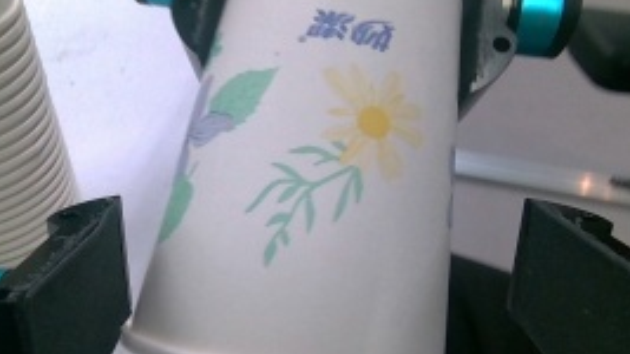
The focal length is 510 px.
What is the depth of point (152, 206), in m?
0.251
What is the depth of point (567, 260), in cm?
8.6
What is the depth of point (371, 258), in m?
0.087
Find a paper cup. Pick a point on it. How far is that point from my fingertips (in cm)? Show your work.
Where the fingertips would meet: pixel (317, 255), depth ≈ 11.4 cm
Paper cup: pixel (293, 305), depth ≈ 8.4 cm
Forward = object depth − fingertip depth = 8.4 − 11.4 = -3.0 cm
Right of the fingertips ≈ -0.6 cm
Down from the fingertips ≈ 0.6 cm
Straight-line distance = √(forward² + right² + down²) = √((-3.0)² + (-0.6)² + 0.6²) = 3.1 cm
